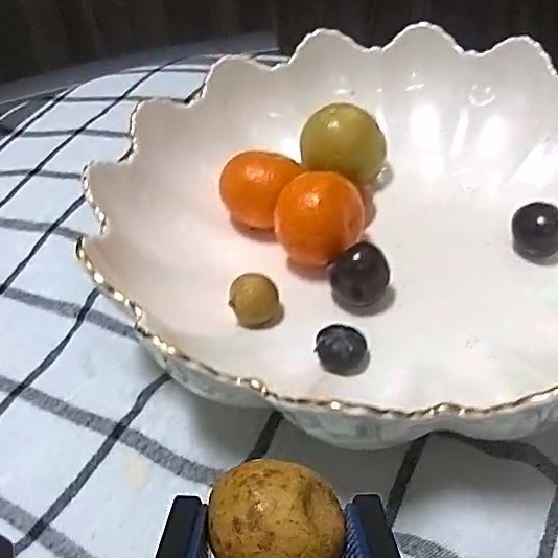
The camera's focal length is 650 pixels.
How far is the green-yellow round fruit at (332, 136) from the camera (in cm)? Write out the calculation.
Physical span ≈ 4.7 cm
Edges: (302, 128), (386, 153)
Apparent span = √((386 - 302)² + (153 - 128)²) = 88 px
Distance from the camera = focal length × physical span / apparent span = 650 × 4.7 / 88 = 34.7 cm
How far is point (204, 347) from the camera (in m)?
0.266
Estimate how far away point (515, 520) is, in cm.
21.3
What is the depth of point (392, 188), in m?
0.348
